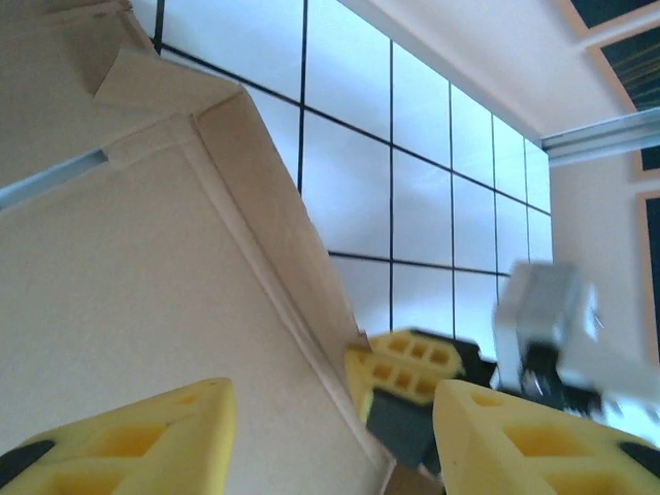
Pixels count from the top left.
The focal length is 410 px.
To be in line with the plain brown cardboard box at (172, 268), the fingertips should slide 83 millimeters left.
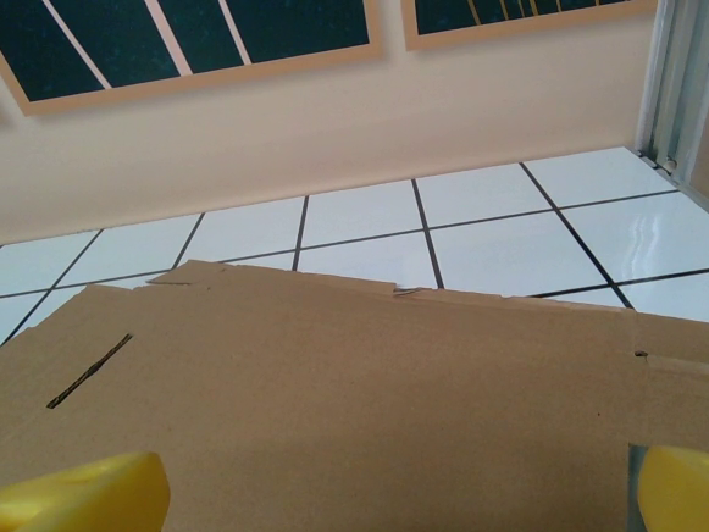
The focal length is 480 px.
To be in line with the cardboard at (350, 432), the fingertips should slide 21 millimeters left.
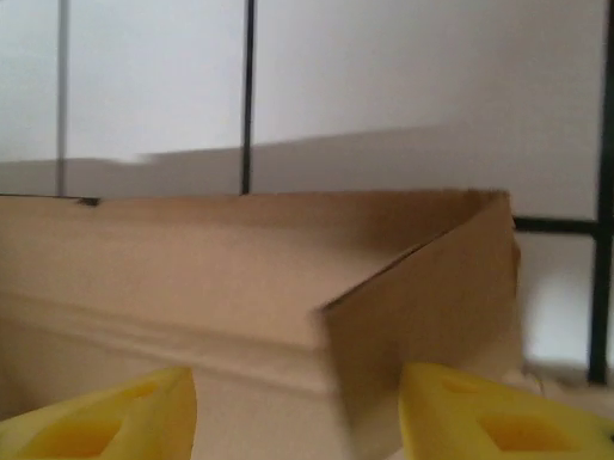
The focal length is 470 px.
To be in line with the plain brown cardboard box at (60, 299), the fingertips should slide 103 millimeters left.
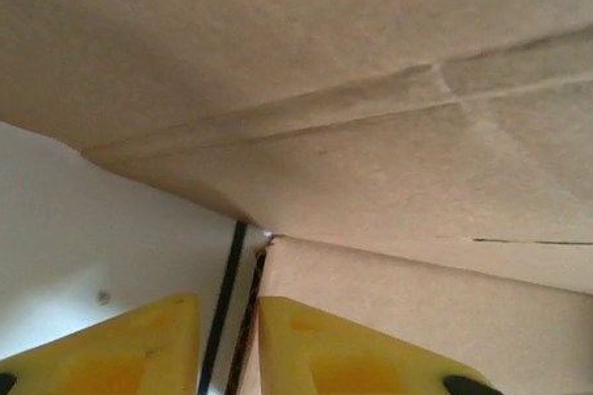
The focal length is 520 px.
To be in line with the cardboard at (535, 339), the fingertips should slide 142 millimeters right.
